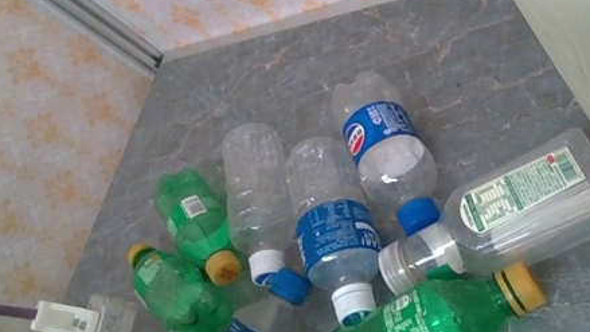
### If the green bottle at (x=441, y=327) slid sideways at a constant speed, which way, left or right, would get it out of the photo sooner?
Right.

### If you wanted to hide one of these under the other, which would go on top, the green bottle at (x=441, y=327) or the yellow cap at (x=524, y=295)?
The green bottle.

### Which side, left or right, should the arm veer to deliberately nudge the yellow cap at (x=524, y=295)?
Right.

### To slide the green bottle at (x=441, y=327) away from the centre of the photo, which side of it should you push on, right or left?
Left.

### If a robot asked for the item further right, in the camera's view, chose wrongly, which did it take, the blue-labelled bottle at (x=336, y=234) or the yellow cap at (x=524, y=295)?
The blue-labelled bottle.

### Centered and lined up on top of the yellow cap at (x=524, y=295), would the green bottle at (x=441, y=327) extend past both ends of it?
Yes.

